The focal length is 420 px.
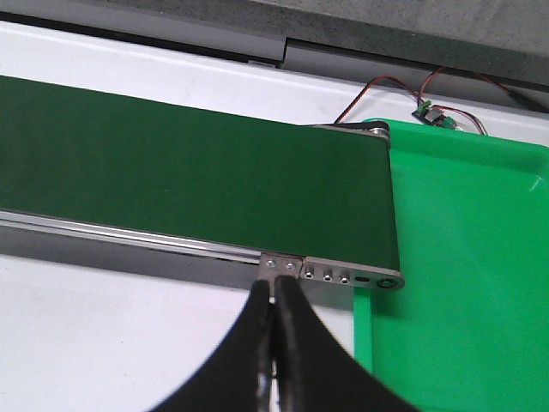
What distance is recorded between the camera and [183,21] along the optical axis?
55.0 centimetres

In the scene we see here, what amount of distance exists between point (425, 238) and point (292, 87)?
0.261 meters

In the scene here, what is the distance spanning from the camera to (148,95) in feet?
1.685

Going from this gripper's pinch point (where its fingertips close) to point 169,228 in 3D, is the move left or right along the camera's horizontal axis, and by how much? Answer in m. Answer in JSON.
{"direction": "left", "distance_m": 0.081}

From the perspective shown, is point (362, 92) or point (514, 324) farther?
point (362, 92)

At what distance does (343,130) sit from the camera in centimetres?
41.8

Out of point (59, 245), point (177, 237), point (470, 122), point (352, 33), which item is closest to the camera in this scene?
point (177, 237)

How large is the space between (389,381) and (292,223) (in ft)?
0.476

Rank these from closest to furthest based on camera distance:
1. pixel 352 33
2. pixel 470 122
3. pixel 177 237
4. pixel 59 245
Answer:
1. pixel 177 237
2. pixel 59 245
3. pixel 352 33
4. pixel 470 122

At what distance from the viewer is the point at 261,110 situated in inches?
20.63

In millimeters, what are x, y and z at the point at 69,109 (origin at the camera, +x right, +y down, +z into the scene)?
(-183, -79, 387)

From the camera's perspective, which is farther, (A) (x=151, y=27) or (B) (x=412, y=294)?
(A) (x=151, y=27)

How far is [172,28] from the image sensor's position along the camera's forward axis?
0.561 meters

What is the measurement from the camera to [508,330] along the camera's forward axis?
37.4 centimetres

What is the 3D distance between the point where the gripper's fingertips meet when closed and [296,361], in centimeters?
4.2

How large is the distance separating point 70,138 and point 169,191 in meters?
0.103

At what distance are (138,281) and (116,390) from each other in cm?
8.8

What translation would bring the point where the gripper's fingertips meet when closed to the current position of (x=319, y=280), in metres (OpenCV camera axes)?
(0.034, 0.034, 0.213)

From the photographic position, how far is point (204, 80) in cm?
54.5

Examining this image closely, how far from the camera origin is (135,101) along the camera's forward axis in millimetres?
404

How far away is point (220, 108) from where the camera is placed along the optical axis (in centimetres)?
51.7

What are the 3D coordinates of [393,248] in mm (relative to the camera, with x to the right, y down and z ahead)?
(97, 42, 338)

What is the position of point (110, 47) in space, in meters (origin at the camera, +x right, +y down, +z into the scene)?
(-0.213, -0.196, 0.561)

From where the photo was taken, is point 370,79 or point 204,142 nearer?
point 204,142

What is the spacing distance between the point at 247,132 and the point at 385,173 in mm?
134

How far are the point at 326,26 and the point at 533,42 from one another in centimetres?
25.2

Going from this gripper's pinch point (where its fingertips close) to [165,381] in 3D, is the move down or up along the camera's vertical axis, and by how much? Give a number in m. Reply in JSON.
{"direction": "down", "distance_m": 0.107}
